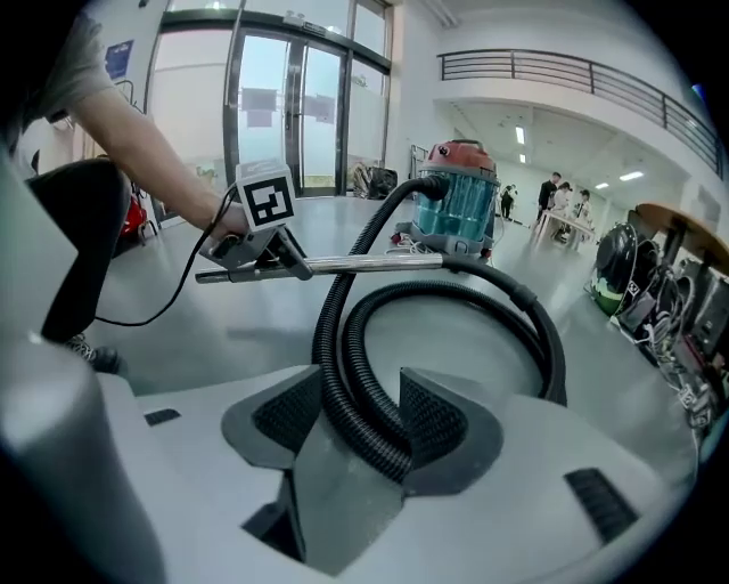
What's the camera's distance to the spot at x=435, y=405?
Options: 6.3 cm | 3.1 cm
6.3 cm
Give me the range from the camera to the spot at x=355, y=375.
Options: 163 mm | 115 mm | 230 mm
230 mm
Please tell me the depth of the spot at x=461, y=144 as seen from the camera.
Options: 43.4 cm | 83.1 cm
43.4 cm
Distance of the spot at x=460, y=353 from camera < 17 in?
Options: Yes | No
Yes
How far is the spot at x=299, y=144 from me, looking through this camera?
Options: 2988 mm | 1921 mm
1921 mm
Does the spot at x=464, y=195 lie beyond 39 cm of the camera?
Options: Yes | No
Yes
